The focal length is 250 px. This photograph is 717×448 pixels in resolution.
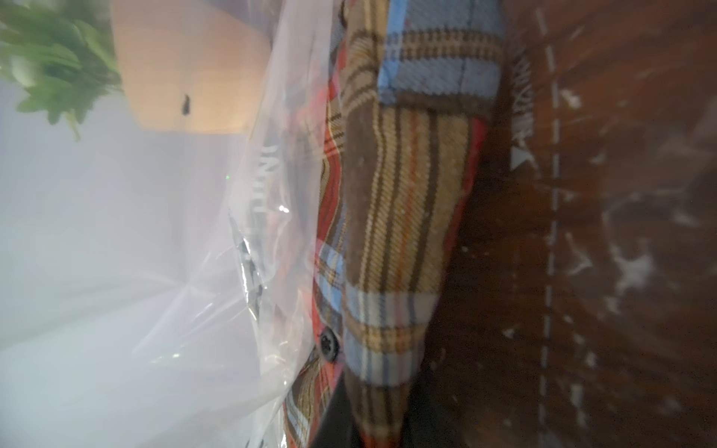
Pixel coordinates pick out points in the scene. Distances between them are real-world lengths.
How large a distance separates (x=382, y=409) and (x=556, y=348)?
49mm

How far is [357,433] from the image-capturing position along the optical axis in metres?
0.066

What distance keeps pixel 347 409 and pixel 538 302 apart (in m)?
0.059

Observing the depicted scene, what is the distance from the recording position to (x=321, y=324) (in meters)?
0.120

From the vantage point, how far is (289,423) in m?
0.148

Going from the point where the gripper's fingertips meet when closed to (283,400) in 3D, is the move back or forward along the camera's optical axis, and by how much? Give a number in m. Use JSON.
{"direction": "forward", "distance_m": 0.070}

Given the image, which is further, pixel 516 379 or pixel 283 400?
pixel 283 400

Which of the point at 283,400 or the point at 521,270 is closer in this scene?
the point at 521,270

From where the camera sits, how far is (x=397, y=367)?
0.063 metres

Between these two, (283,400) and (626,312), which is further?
(283,400)

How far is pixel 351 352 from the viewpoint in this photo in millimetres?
65

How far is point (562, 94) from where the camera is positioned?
0.061m

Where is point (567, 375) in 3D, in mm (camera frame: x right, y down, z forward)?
(55, 37, 66)

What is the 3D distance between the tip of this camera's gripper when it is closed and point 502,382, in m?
0.044

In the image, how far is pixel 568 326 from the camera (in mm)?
65

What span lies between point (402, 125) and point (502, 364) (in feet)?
0.251

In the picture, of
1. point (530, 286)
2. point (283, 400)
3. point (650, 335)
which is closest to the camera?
point (650, 335)

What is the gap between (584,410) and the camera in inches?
2.47

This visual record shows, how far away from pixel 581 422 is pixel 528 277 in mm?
34

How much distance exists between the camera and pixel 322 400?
4.31 inches

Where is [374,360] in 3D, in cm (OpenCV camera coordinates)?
(0.4, 3.1, 6.2)

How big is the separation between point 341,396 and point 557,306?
6.4 cm

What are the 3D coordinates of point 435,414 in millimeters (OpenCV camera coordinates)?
(19, 43, 61)

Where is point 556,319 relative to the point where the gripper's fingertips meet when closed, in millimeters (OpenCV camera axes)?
(48, -27, -28)

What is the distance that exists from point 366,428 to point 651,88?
92mm

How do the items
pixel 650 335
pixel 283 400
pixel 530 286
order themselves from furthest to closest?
pixel 283 400 → pixel 530 286 → pixel 650 335
